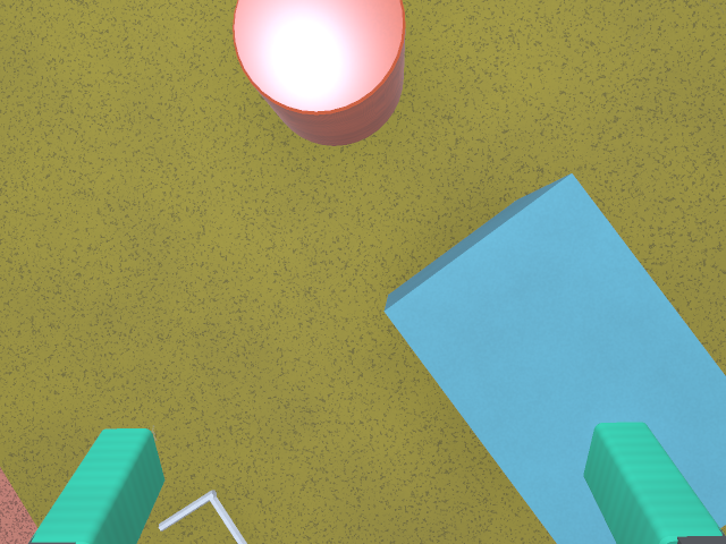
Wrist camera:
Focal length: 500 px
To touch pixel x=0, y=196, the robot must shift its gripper 15.2 cm to the left, 1.1 cm up and 12.8 cm forward.
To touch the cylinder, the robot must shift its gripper 1.4 cm to the left, 6.4 cm up and 9.3 cm forward.
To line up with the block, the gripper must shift right.
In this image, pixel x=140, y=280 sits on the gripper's left.
